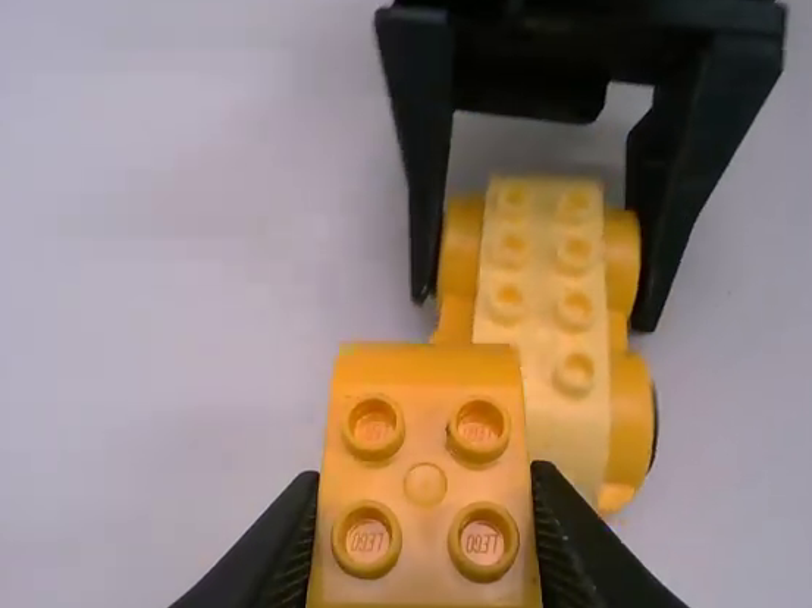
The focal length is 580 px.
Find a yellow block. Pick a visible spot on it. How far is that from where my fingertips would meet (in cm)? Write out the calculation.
Where the fingertips would meet: at (425, 498), depth ≈ 9.5 cm
Yellow block: at (425, 530), depth ≈ 8.2 cm
Ahead = object depth − fingertip depth = 8.2 − 9.5 = -1.3 cm
Right of the fingertips ≈ 0.0 cm
Down from the fingertips ≈ 0.0 cm
Straight-line distance = √(ahead² + right² + down²) = √((-1.3)² + 0.0² + 0.0²) = 1.3 cm
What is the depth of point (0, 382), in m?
0.189
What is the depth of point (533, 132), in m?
0.237
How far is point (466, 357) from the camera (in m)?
0.101
